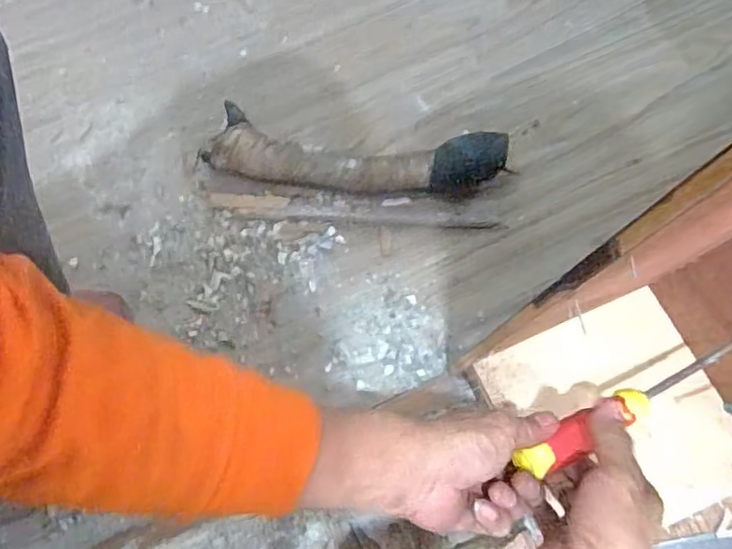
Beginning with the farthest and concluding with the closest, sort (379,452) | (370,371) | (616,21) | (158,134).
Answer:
(616,21)
(158,134)
(370,371)
(379,452)

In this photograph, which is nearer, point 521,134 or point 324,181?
point 324,181

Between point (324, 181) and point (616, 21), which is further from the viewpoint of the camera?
point (616, 21)

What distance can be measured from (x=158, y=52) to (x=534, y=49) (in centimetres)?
43.8

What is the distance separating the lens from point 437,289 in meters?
0.616

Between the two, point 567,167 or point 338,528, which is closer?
point 338,528

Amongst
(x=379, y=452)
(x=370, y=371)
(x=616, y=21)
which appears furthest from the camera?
(x=616, y=21)

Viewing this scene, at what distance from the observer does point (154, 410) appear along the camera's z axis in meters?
0.276

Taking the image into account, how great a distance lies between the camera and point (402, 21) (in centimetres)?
71.7

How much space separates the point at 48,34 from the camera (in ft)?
2.178

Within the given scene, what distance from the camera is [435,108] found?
687 millimetres

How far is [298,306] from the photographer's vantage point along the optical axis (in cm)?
59.4

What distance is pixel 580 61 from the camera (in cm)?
72.0

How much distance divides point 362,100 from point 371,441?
17.34 inches

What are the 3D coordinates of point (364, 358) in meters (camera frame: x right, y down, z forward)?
(-0.003, 0.082, 0.579)

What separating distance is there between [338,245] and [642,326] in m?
0.290

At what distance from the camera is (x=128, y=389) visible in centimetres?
27.1

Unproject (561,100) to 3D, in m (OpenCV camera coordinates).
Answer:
(0.216, -0.195, 0.703)

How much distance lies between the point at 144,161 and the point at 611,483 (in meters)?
0.528

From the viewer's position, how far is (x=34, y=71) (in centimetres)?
64.6

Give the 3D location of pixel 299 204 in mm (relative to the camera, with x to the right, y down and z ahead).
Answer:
(-71, -74, 617)

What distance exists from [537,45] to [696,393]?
417 millimetres

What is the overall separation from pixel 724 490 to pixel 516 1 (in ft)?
1.842
